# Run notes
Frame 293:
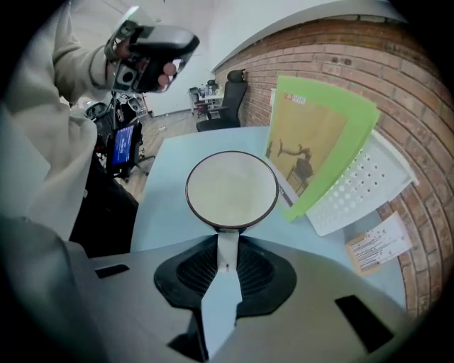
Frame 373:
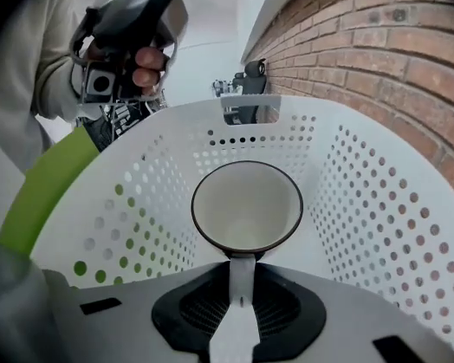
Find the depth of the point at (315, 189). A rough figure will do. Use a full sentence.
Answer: The distance from the camera to the point at (315, 189) is 201 mm.
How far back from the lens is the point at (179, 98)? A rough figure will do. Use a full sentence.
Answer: From the viewpoint of this photo, the point at (179, 98) is 3440 mm away.
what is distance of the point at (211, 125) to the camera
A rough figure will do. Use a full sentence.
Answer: The range from the camera to the point at (211, 125) is 181 mm.
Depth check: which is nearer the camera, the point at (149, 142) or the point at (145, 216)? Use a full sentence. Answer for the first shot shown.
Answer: Between the point at (149, 142) and the point at (145, 216), the one that comes first in depth is the point at (145, 216).
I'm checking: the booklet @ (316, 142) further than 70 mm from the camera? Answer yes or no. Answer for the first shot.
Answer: Yes
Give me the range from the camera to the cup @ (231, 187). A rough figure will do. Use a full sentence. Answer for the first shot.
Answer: The cup @ (231, 187) is at a depth of 95 mm.
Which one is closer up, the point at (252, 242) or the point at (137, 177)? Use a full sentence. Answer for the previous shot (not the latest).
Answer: Between the point at (252, 242) and the point at (137, 177), the lens is nearest to the point at (252, 242).
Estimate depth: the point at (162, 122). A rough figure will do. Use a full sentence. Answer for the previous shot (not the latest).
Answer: The camera sees the point at (162, 122) at a depth of 3025 mm.
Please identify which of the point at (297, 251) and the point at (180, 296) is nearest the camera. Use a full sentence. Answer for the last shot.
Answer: Checking the point at (297, 251) against the point at (180, 296), the one with less depth is the point at (180, 296).
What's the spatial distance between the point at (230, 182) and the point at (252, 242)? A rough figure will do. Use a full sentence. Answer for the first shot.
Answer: distance from the point at (230, 182) to the point at (252, 242) is roughly 58 mm
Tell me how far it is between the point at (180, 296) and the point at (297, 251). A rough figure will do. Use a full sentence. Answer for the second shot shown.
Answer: The distance separating the point at (180, 296) and the point at (297, 251) is roughly 207 mm.
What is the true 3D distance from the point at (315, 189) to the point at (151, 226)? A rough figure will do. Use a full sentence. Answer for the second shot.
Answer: A straight line from the point at (315, 189) to the point at (151, 226) would be 258 mm long.
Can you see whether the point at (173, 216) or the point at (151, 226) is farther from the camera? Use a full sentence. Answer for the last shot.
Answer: Given the point at (173, 216) and the point at (151, 226), the farther one from the lens is the point at (173, 216).
